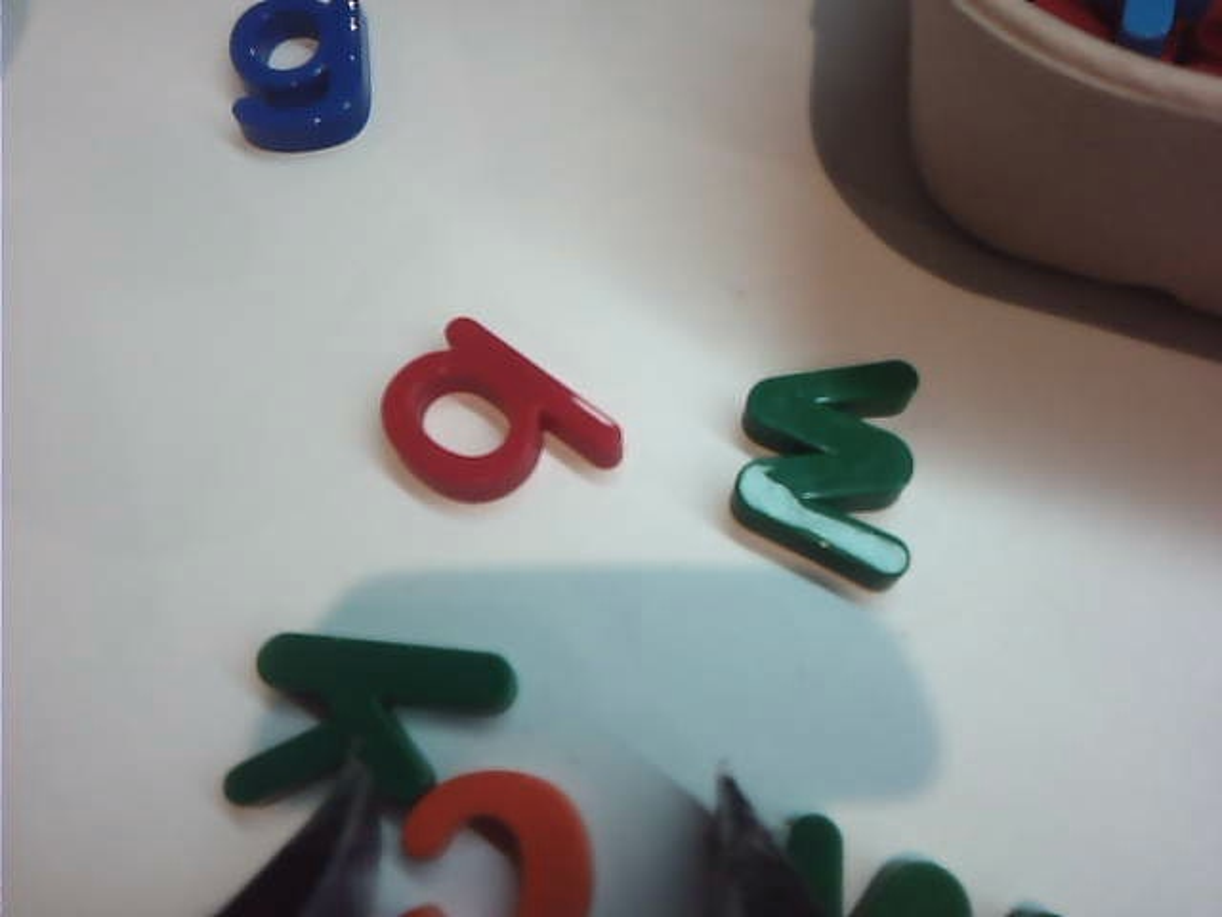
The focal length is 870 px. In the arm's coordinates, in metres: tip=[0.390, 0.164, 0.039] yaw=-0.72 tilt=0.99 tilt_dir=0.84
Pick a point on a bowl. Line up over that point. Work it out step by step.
Bowl: pixel (1070, 155)
Where the gripper would land: (546, 800)
Offset right in the picture: about 0.060 m
Offset up in the picture: about 0.070 m
Picture right, in the arm's axes = (cos(yaw), sin(yaw)) = (cos(-0.72), sin(-0.72)) = (0.752, -0.659)
Picture up, in the arm's axes = (-sin(yaw), cos(yaw)) = (0.659, 0.752)
Move = offset right * picture right + offset up * picture up = 0.060 * (0.752, -0.659) + 0.070 * (0.659, 0.752) = (0.091, 0.013) m
Goal = tip + move = (0.390, 0.164) + (0.091, 0.013) = (0.481, 0.177) m
Length of the move = sqrt(0.091^2 + 0.013^2) = 0.092 m
Lined up before the move (within 0.02 m)? 0.092 >= 0.02, so no
